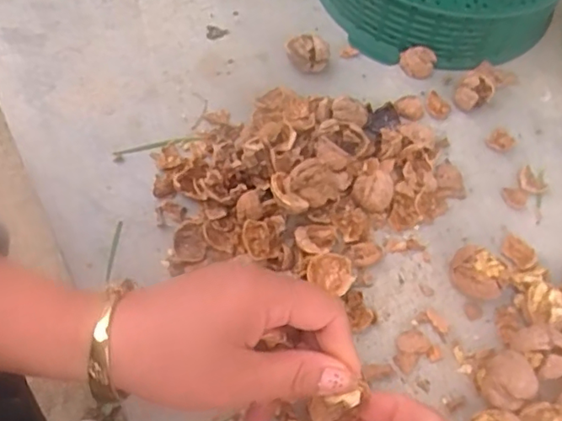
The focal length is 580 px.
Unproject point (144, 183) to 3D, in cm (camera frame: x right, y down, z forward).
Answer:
(-10.4, -2.0, 44.2)

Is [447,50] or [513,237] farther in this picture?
[447,50]

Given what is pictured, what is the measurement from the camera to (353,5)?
20.39 inches

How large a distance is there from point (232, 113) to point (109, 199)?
0.407ft

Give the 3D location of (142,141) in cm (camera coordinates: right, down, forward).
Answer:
(-11.0, -5.6, 46.3)

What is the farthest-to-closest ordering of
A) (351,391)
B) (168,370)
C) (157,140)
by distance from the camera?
(157,140) > (351,391) > (168,370)

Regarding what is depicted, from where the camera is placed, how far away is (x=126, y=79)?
494mm

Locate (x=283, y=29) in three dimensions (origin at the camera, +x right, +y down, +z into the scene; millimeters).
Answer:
(2, -167, 532)

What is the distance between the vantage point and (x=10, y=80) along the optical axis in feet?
1.575

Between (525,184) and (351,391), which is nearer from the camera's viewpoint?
(351,391)

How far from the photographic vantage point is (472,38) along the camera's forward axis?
19.56 inches

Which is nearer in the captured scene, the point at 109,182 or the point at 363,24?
the point at 109,182

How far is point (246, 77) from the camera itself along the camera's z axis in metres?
0.506

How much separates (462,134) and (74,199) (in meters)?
0.318

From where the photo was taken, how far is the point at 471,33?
492 millimetres

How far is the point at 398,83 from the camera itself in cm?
51.3

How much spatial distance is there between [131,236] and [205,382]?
0.199 metres

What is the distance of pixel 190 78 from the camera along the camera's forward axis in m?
0.498

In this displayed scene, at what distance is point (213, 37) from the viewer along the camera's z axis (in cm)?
52.2

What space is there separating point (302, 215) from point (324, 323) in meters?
0.153

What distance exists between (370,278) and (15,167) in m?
0.526

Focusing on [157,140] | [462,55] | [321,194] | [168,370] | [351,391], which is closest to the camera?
[168,370]

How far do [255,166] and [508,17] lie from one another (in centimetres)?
25.0
